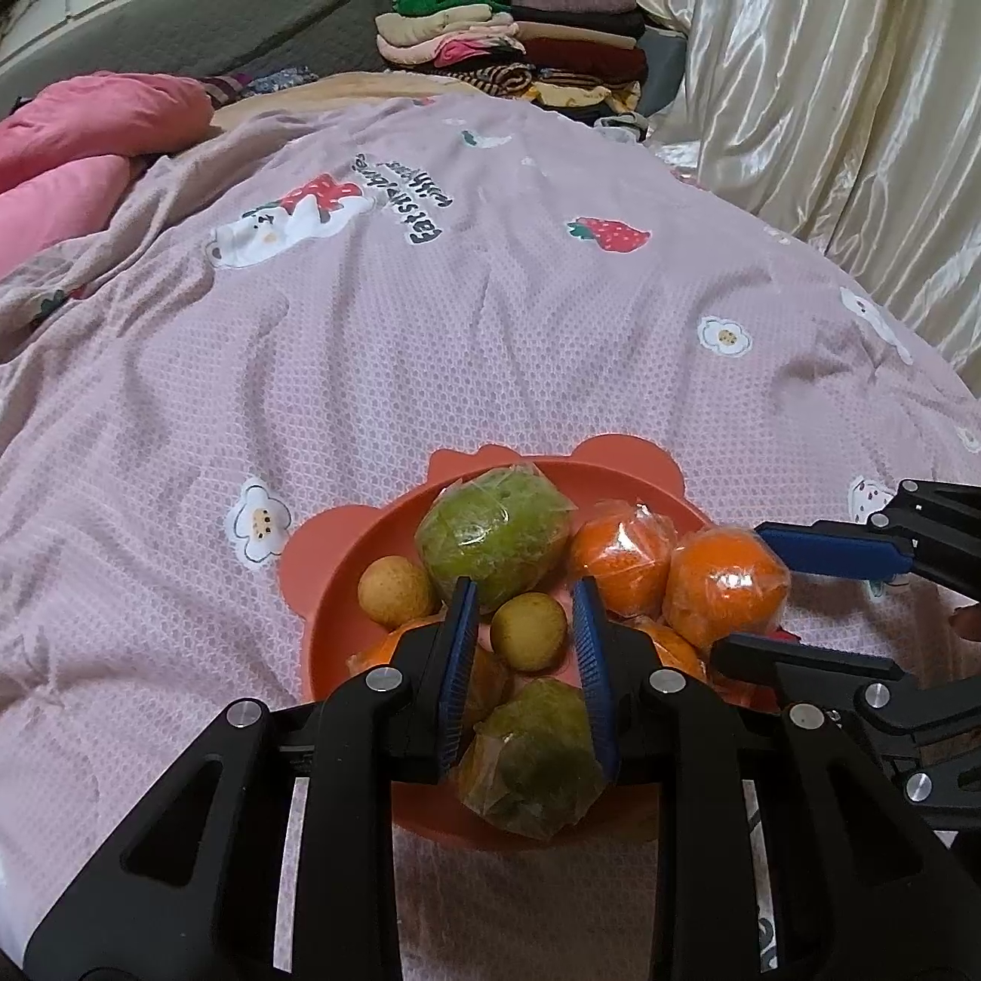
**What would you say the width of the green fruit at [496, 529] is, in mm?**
around 50 millimetres

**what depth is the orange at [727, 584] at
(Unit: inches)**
around 4.9 inches

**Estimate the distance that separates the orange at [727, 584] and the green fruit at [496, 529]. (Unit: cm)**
around 7.2 centimetres

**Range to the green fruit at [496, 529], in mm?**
around 142 millimetres

